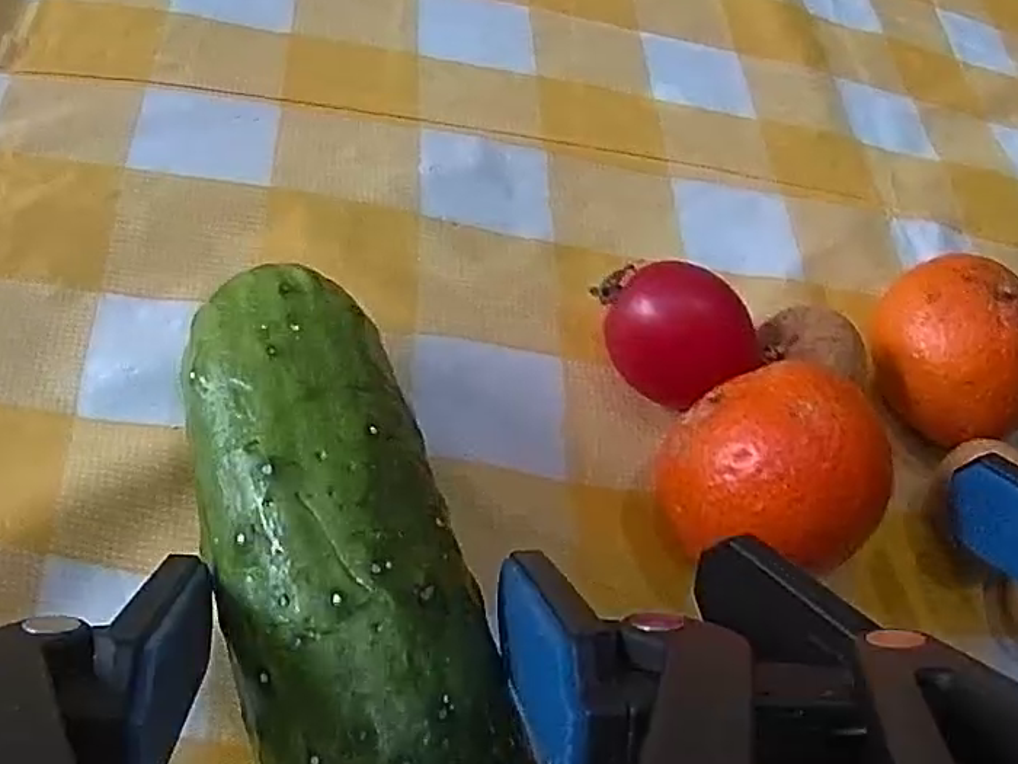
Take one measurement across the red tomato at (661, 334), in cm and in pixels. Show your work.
Real span ≈ 2.8 cm
Opposite edges: (611, 363), (735, 292)
Span in the image = √((735 − 611)² + (363 − 292)²) = 143 px
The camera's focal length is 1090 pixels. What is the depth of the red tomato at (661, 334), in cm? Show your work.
Distance = focal length × real span ÷ span in the image = 1090 × 2.8 ÷ 143 = 21.3 cm
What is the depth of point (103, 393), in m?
0.20
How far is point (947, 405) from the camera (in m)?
0.21
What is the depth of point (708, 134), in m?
0.27
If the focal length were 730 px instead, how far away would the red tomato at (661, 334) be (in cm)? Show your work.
Distance = focal length × real span ÷ span in the image = 730 × 2.8 ÷ 143 = 14.3 cm
